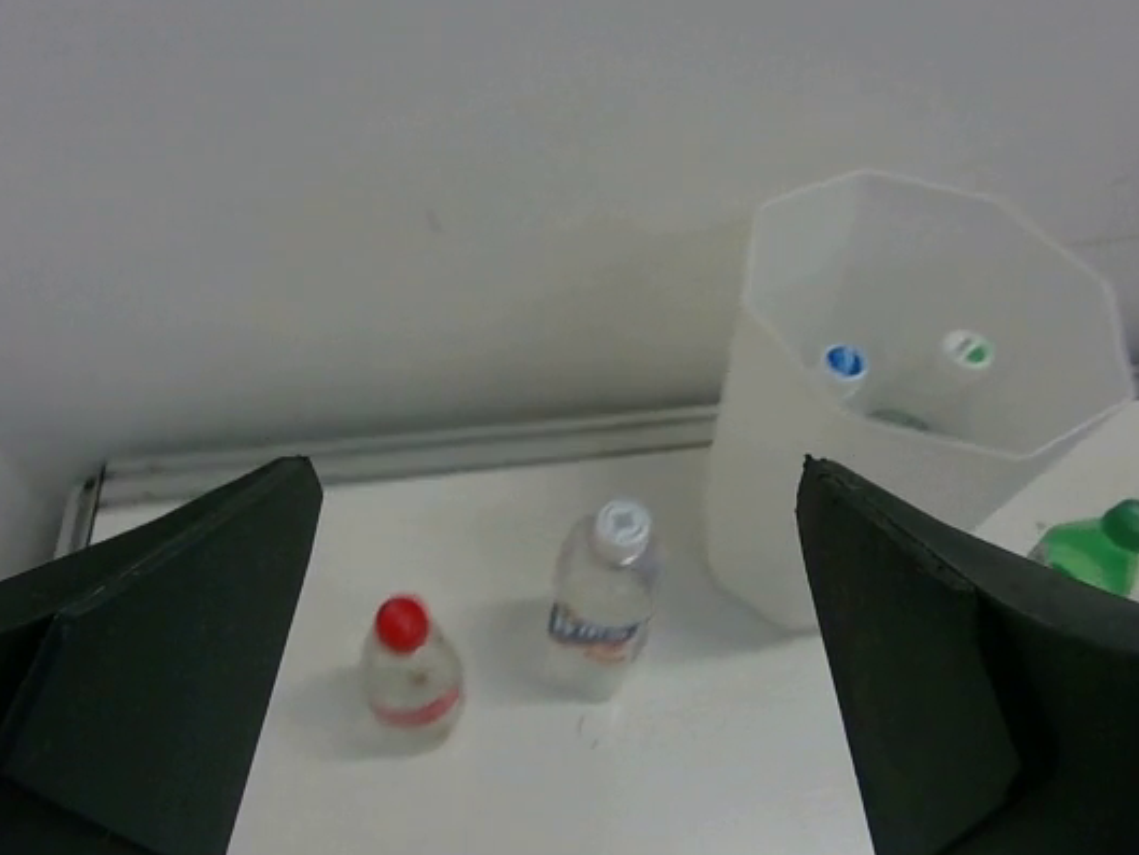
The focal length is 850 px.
Listing them left to right as the camera sees them, which should I name first, the green bottle at (x=1099, y=552) or the white cap at (x=625, y=522)? Answer: The white cap.
To look directly at the green bottle at (x=1099, y=552), should a person sharing the camera's viewpoint turn right or left? Answer: Right.
